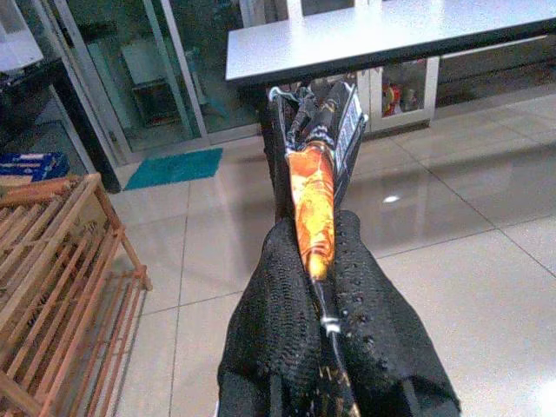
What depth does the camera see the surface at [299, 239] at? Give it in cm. 7.5 cm
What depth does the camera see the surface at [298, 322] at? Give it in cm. 6.0 cm
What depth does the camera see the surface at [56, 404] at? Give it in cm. 86.2 cm
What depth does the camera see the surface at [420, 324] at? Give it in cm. 6.5 cm
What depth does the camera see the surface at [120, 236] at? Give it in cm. 104.3 cm
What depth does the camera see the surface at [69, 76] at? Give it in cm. 168.4 cm
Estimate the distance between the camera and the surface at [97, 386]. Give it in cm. 86.9 cm
